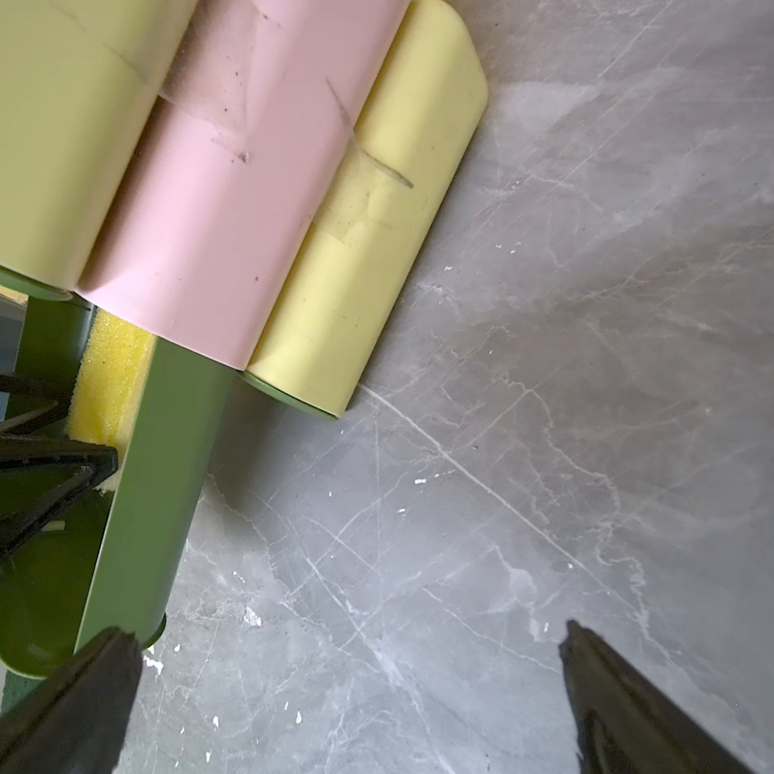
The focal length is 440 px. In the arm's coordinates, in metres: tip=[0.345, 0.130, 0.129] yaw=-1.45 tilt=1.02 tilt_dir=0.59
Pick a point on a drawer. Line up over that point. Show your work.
Drawer: pixel (155, 480)
Where the gripper would land: (511, 628)
Error right in the image ≈ -0.102 m
Error up in the image ≈ 0.051 m
Image right, in the arm's axes = (cos(yaw), sin(yaw)) = (cos(-1.45), sin(-1.45)) = (0.121, -0.993)
Image up, in the arm's axes = (-sin(yaw), cos(yaw)) = (0.993, 0.121)
Move = error right × image right + error up × image up = -0.102 × (0.121, -0.993) + 0.051 × (0.993, 0.121) = (0.038, 0.107) m
Goal = tip + move = (0.345, 0.130) + (0.038, 0.107) = (0.383, 0.237) m
Length of the move = √(0.038² + 0.107²) = 0.114 m
Lined up before moving (within 0.02 m)? 0.114 ≥ 0.02, so no
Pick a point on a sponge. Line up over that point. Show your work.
Sponge: pixel (115, 363)
Where the gripper would land: (511, 628)
Error right in the image ≈ -0.177 m
Error up in the image ≈ 0.126 m
Image right, in the arm's axes = (cos(yaw), sin(yaw)) = (cos(-1.45), sin(-1.45)) = (0.121, -0.993)
Image up, in the arm's axes = (-sin(yaw), cos(yaw)) = (0.993, 0.121)
Move = error right × image right + error up × image up = -0.177 × (0.121, -0.993) + 0.126 × (0.993, 0.121) = (0.104, 0.191) m
Goal = tip + move = (0.345, 0.130) + (0.104, 0.191) = (0.449, 0.321) m
Length of the move = √(0.104² + 0.191²) = 0.217 m
Lined up before moving (within 0.02 m)? 0.217 ≥ 0.02, so no
